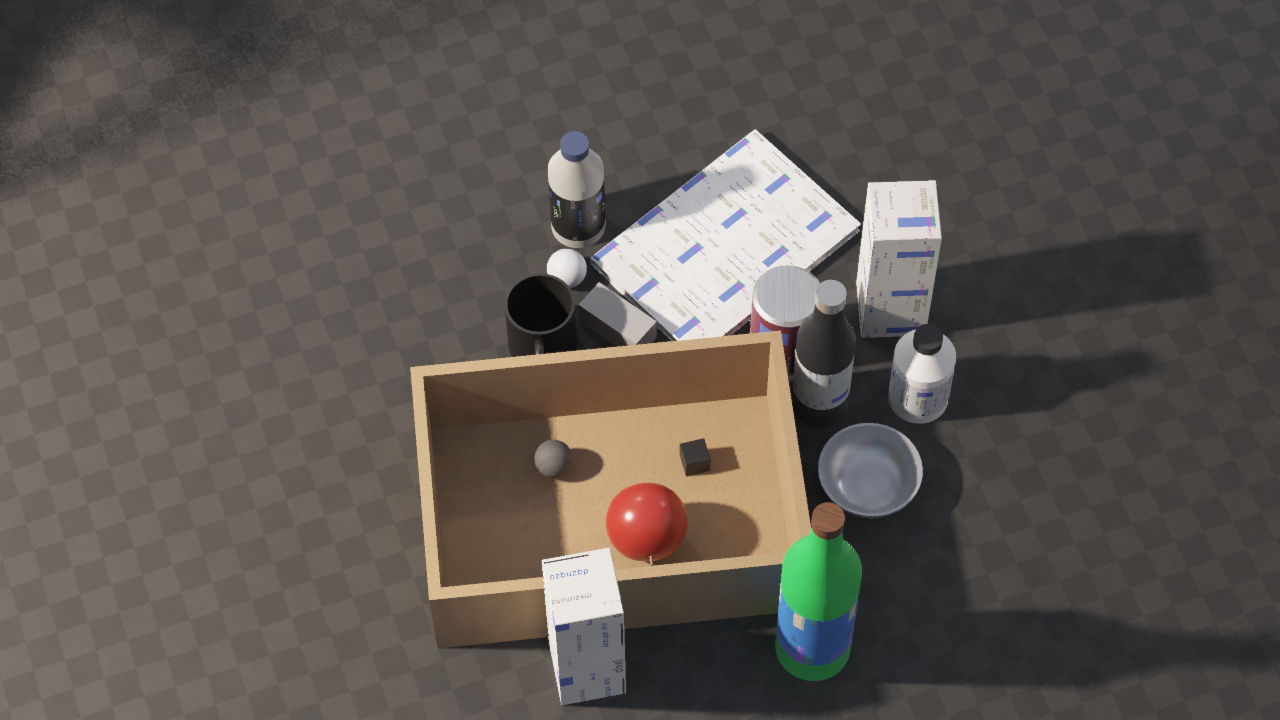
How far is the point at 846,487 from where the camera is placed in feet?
9.657

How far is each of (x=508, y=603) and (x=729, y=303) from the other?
0.452 meters

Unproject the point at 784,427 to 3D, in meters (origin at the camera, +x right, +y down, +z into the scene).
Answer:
(0.145, 0.068, 2.847)

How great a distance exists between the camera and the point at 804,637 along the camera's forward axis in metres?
2.754

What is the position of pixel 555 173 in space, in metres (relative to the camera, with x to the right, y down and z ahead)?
(-0.089, -0.197, 2.989)

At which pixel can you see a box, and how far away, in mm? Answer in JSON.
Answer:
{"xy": [898, 257], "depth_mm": 2888}

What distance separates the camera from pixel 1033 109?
10.411ft

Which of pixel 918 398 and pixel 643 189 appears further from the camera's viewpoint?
pixel 643 189

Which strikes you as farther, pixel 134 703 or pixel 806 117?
pixel 806 117

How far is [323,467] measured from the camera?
2.963 m

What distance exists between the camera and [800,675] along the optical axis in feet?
9.312

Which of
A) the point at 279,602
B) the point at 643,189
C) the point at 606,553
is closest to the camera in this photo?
the point at 606,553

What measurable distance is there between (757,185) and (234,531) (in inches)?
26.97

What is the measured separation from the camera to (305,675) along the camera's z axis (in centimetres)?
285.0

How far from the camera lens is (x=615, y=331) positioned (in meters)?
3.001

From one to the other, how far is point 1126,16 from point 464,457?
929mm

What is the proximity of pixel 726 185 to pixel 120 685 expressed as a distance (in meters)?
0.848

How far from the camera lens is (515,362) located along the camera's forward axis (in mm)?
2885
